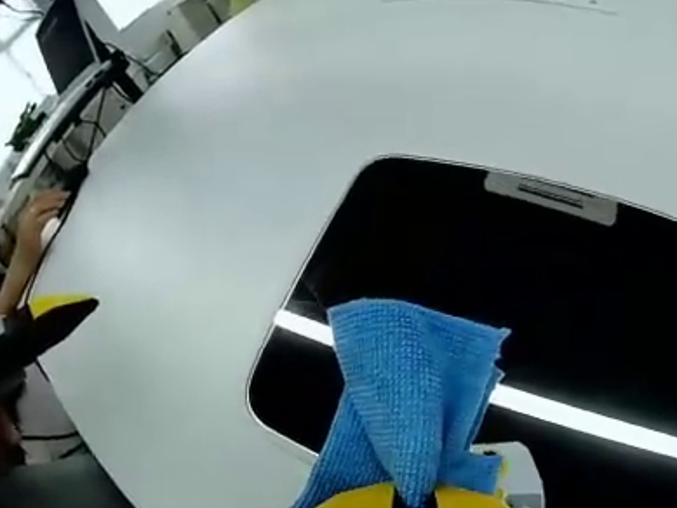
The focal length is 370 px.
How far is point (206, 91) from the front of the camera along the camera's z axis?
16.81 inches

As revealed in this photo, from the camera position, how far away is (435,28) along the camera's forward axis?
0.320 meters

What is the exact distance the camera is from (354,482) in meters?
0.103

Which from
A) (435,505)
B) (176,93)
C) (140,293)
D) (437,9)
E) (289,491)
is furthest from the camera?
(176,93)

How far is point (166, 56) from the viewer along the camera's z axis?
3.594m

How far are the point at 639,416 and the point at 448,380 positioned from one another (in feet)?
0.274

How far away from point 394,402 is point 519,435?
0.056m

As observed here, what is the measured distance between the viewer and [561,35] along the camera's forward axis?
259 millimetres

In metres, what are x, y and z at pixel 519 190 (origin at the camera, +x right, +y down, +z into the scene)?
(0.090, -0.036, 0.170)

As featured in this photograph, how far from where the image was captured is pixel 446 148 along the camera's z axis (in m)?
0.210

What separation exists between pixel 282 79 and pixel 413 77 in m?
0.146

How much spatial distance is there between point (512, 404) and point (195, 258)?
0.211 meters

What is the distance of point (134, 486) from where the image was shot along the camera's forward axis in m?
0.166

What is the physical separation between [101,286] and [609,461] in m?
0.374

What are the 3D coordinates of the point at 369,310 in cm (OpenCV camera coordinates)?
(1.0, 1.9, 12.0)

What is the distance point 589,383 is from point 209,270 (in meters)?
0.217

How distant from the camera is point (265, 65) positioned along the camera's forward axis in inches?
15.60

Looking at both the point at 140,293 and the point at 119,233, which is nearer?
the point at 140,293

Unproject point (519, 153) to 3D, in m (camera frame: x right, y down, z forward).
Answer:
(0.101, -0.062, 0.190)

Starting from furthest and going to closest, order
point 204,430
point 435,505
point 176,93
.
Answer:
point 176,93
point 204,430
point 435,505

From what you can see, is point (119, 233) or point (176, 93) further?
point (176, 93)

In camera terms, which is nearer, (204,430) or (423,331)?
(423,331)

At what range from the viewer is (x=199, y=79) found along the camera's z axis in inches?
19.03
